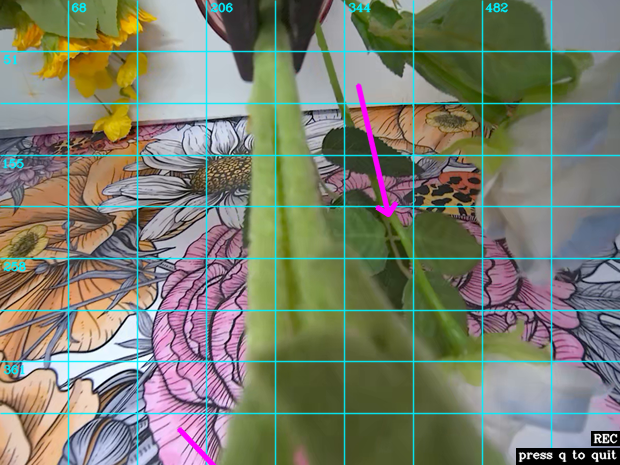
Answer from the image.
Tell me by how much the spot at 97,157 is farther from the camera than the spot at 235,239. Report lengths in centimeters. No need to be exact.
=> 14 cm
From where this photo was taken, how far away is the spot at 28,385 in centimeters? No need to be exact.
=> 25 cm
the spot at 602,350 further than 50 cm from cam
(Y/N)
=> N
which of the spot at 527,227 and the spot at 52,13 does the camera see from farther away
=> the spot at 52,13
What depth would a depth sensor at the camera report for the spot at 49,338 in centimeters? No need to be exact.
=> 28 cm
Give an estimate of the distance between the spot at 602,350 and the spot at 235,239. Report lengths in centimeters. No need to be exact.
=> 30 cm
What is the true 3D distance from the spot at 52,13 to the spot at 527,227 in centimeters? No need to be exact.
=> 48 cm
